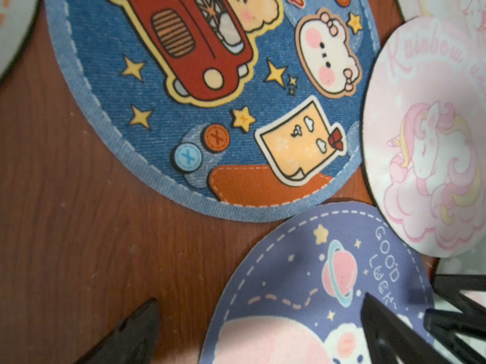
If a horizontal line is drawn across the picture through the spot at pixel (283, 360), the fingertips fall above it.
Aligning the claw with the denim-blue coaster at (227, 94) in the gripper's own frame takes 1.8cm left and 8.0cm up.
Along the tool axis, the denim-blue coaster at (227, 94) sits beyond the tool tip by 5.2cm.
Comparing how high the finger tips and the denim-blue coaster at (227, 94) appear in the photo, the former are lower.
